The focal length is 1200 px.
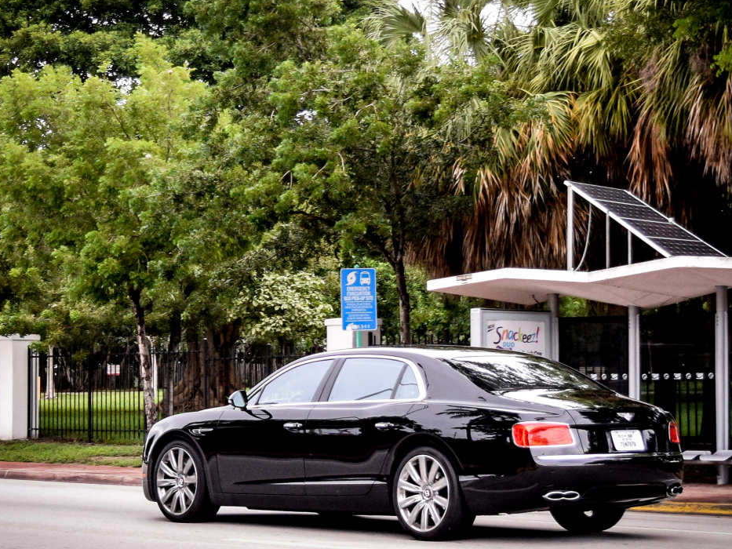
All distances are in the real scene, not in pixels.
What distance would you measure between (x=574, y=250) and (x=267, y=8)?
6457 millimetres

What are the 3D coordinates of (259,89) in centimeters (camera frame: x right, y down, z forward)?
(-173, -299, 1952)

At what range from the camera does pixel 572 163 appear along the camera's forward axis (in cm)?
2082

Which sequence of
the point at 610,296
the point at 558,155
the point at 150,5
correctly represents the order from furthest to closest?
the point at 150,5
the point at 558,155
the point at 610,296

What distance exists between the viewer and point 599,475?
365 inches

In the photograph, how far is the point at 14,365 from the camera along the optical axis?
26.0m

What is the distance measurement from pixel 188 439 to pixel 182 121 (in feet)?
31.9

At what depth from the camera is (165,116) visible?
23466 mm

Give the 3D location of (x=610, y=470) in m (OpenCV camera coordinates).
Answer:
(1.90, 1.52, 9.33)

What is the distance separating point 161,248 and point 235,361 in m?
3.11

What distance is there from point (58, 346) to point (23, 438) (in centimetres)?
775

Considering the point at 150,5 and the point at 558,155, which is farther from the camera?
the point at 150,5

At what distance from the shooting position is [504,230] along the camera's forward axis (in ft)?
67.1

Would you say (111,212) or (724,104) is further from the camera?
(111,212)

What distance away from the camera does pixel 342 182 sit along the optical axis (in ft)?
56.3

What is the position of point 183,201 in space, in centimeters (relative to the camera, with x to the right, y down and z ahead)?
(-290, -117, 1929)

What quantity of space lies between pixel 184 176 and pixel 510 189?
5.44 m

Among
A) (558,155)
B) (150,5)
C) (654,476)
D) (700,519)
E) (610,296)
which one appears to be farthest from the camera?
(150,5)

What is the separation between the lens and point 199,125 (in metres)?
20.2

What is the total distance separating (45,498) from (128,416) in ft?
41.7

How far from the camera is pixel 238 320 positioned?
33.1m

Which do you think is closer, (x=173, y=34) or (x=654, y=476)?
(x=654, y=476)

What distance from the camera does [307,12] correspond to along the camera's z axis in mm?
19675
